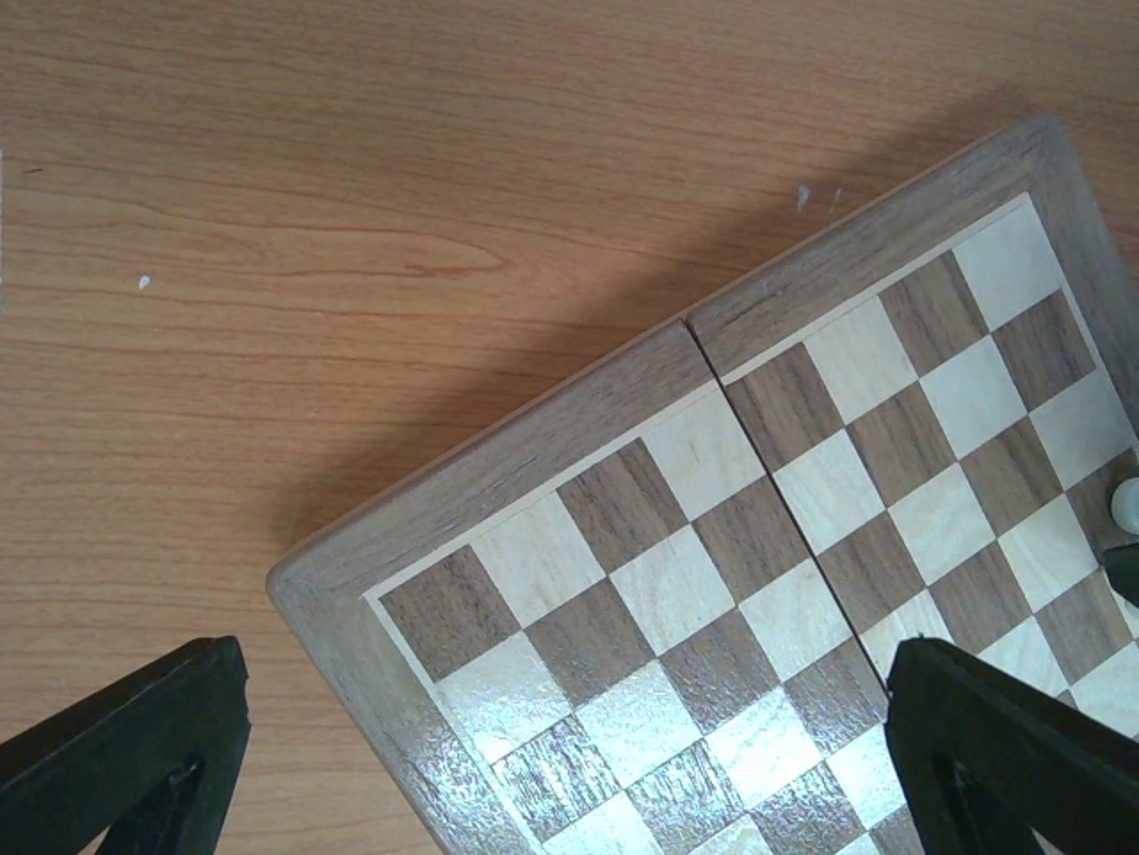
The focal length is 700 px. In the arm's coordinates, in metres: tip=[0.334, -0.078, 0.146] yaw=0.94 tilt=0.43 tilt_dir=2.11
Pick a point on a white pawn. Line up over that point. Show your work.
White pawn: pixel (1125, 503)
Going straight down, the gripper lands at: (502, 534)
Error right in the image ≈ 0.209 m
Error up in the image ≈ 0.004 m
Image right, in the arm's axes = (cos(yaw), sin(yaw)) = (cos(0.94), sin(0.94)) = (0.590, 0.808)
Image up, in the arm's axes = (-sin(yaw), cos(yaw)) = (-0.808, 0.590)
Move = error right × image right + error up × image up = 0.209 × (0.590, 0.808) + 0.004 × (-0.808, 0.590) = (0.120, 0.171) m
New position = tip + move = (0.334, -0.078) + (0.120, 0.171) = (0.454, 0.093) m
Length of the move = √(0.120² + 0.171²) = 0.209 m
Lined up to begin with (within 0.02 m)? 0.209 ≥ 0.02, so no
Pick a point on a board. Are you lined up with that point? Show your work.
Board: pixel (607, 633)
Going straight down, the gripper lands at: (502, 534)
Error right in the image ≈ 0.032 m
Error up in the image ≈ -0.031 m
Image right, in the arm's axes = (cos(yaw), sin(yaw)) = (cos(0.94), sin(0.94)) = (0.590, 0.808)
Image up, in the arm's axes = (-sin(yaw), cos(yaw)) = (-0.808, 0.590)
Move = error right × image right + error up × image up = 0.032 × (0.590, 0.808) + (-0.031) × (-0.808, 0.590) = (0.044, 0.008) m
New position = tip + move = (0.334, -0.078) + (0.044, 0.008) = (0.378, -0.070) m
Length of the move = √(0.044² + 0.008²) = 0.045 m
Lined up (within 0.02 m)? 0.045 ≥ 0.02, so no
